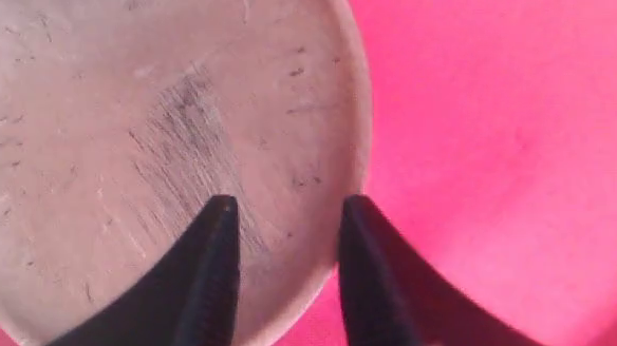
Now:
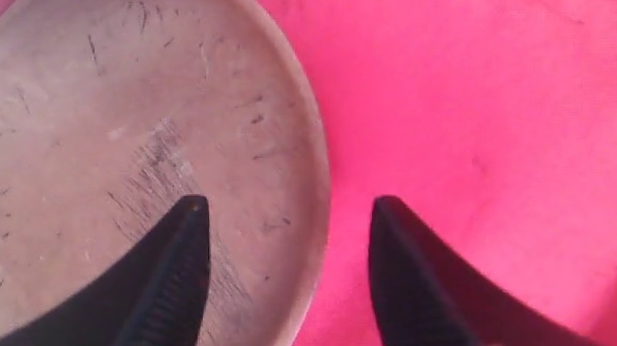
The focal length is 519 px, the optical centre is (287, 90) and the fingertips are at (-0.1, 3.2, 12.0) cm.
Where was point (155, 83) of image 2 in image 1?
[190, 24]
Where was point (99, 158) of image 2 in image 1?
[122, 96]
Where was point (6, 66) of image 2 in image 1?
out of view
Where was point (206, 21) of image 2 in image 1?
out of view
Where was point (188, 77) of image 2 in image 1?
[226, 20]
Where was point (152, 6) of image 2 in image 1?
out of view
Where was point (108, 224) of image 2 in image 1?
[126, 163]
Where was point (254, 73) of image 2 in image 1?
[298, 22]
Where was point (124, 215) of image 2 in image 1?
[143, 156]
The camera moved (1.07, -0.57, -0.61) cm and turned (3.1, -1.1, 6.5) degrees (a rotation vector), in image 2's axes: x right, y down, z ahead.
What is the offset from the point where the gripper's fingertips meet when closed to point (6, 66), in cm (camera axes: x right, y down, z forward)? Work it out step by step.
In image 1: out of view, so can't triangulate
Depth by eye ≈ 18.2 cm
Right of the camera ≈ -9.7 cm
Down from the camera ≈ -0.8 cm
From the fingertips = (right, down, depth) - fingertips = (-9.7, -0.8, 18.2) - (-0.1, 3.2, 12.0) = (-9.6, -4.0, 6.2) cm
Would the fingertips close on that exact spot? no
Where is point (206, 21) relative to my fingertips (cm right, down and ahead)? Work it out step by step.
In image 1: out of view, so can't triangulate
Depth by eye ≈ 15.4 cm
Right of the camera = (x - centre x) * depth / focal length = (206 - 287) * 15.4 / 519 = -2.4 cm
Down from the camera = (y - centre y) * depth / focal length = (21 - 90) * 15.4 / 519 = -2.0 cm
From the fingertips = (right, down, depth) - fingertips = (-2.4, -2.0, 15.4) - (-0.1, 3.2, 12.0) = (-2.3, -5.2, 3.4) cm
Would the fingertips close on that exact spot? no
